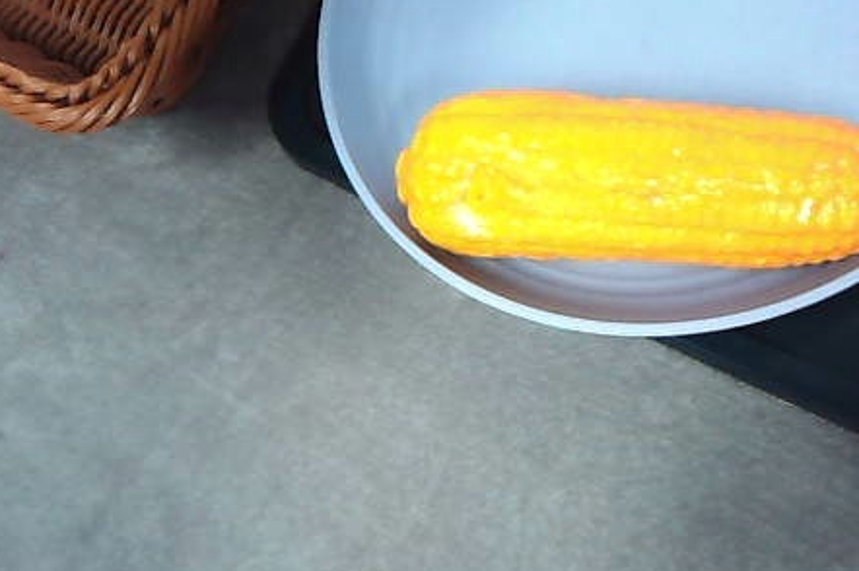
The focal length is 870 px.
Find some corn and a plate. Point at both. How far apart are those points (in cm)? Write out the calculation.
Corn: at (506, 173), depth: about 24.3 cm
Plate: at (828, 22), depth: about 27.0 cm
Gap across the image: about 11.7 cm
Depth gap = 27.0 - 24.3 = 2.7 cm
Straight-line distance = sqrt(gap across the image^2 + depth gap^2) = sqrt(11.7^2 + 2.7^2) = 12.0 cm
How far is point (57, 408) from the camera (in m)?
0.320
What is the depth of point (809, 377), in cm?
25.4
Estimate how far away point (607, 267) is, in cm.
26.6
